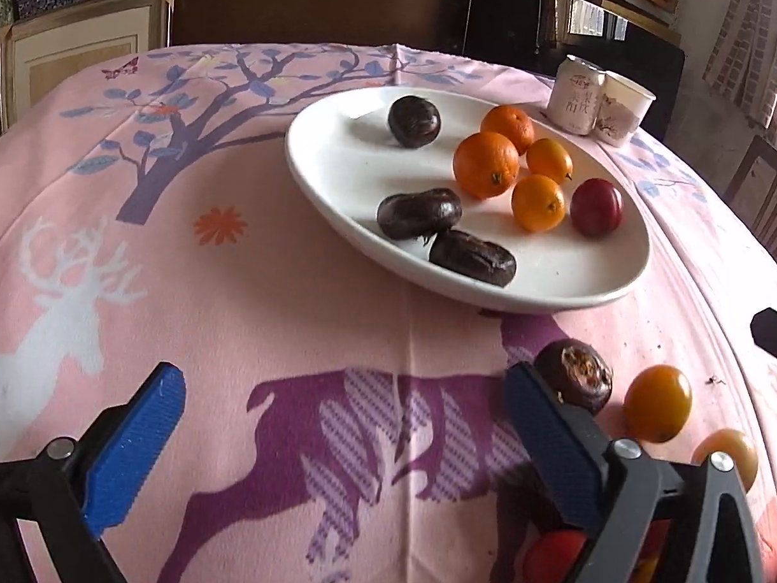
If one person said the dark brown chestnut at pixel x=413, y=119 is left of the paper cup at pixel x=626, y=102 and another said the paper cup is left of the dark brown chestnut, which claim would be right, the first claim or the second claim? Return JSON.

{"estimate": "the first claim"}

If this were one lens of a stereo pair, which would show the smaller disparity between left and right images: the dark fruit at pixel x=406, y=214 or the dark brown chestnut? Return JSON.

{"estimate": "the dark brown chestnut"}

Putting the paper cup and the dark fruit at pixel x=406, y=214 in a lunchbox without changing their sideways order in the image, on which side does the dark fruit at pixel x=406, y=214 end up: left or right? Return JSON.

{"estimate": "left"}

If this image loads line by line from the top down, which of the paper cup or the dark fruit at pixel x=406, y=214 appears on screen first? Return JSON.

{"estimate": "the paper cup"}

